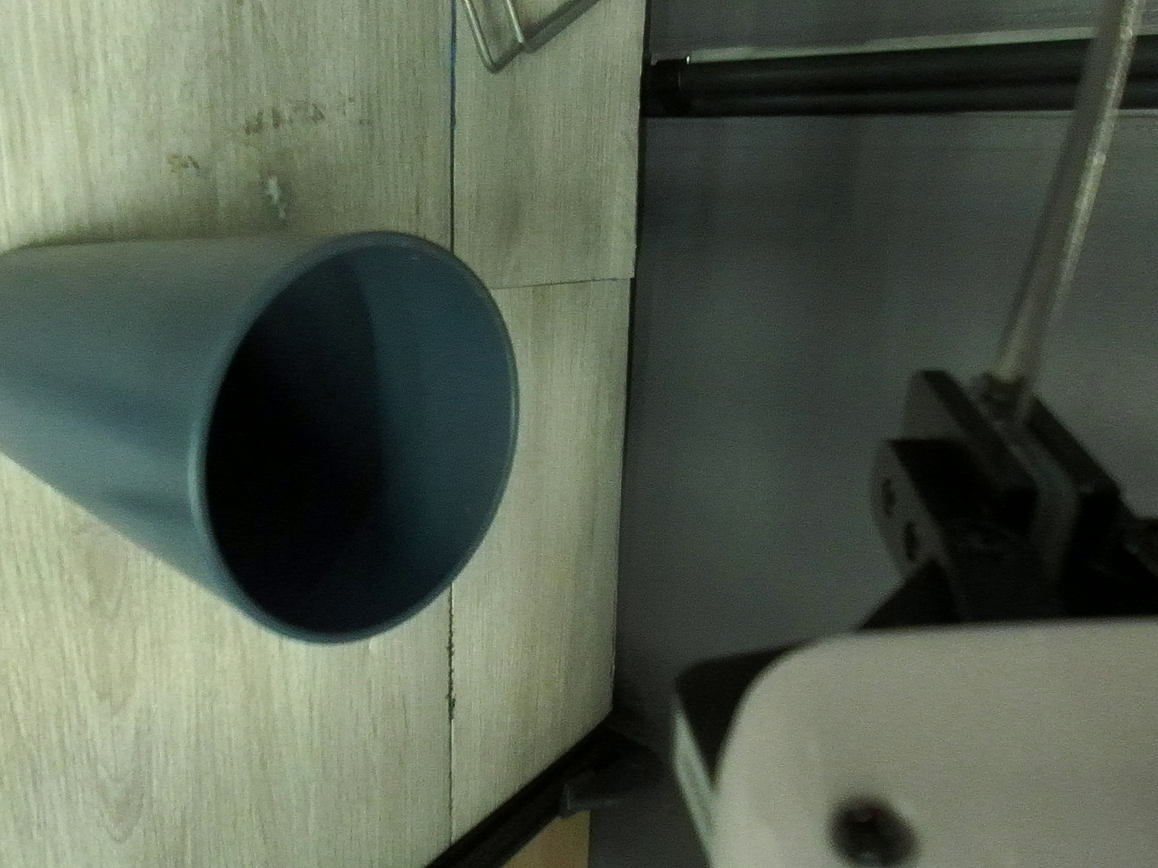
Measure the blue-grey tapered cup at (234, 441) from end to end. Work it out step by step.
Physical span ≈ 13.2 cm
Opposite edges: (0, 449), (515, 432)
Span in the image = √((515 - 0)² + (449 - 432)²) = 515 px
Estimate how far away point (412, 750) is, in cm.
44.0
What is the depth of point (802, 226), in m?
0.545
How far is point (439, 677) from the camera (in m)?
0.448
